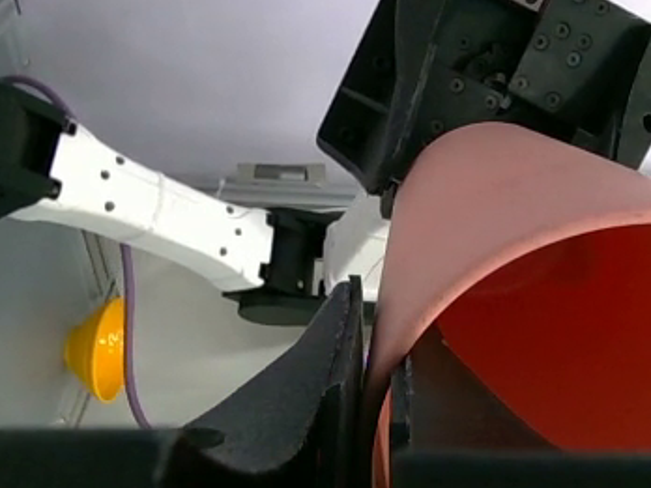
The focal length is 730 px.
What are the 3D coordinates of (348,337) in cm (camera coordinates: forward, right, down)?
(11.3, 0.4, 1.4)

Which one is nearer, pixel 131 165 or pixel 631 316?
pixel 631 316

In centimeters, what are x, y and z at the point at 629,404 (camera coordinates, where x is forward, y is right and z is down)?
(16.5, 7.1, 3.8)

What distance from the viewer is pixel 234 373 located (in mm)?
1307

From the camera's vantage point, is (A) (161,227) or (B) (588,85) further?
(A) (161,227)

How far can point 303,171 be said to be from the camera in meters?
0.88

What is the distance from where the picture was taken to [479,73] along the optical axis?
28.6 centimetres

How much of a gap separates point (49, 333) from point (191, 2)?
413mm

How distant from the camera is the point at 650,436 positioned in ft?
0.51

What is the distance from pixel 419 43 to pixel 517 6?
0.233 ft

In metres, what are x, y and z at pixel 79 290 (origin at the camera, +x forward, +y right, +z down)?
(0.957, -0.304, 0.057)

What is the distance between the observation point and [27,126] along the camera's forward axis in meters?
0.48

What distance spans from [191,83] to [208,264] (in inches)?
11.48

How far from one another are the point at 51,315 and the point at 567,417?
0.80 meters

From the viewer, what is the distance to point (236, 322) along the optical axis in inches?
47.70

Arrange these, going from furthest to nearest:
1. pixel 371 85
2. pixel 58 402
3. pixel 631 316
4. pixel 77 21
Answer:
pixel 58 402, pixel 77 21, pixel 371 85, pixel 631 316

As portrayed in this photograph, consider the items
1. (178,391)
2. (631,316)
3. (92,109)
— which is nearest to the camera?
(631,316)

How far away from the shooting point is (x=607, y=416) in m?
0.17

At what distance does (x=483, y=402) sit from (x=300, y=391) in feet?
0.07

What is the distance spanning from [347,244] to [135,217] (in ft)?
0.51

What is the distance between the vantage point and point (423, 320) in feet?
0.33

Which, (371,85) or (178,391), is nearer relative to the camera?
(371,85)

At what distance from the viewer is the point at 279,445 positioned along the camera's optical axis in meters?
0.07
